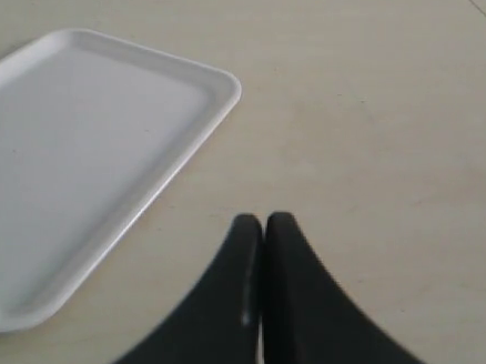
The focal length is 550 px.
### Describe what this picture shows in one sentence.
An empty light grey tray sits on a pale wooden-looking surface, with dark gripper fingers at the bottom of the view.

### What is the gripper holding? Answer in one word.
Nothing

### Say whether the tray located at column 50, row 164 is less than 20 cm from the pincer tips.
Nope

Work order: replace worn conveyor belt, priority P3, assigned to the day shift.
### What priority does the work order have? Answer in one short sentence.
The work order has priority P3.

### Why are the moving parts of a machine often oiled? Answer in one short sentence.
Oil reduces friction and wear between the moving parts.

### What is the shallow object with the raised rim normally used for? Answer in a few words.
Holding or carrying items

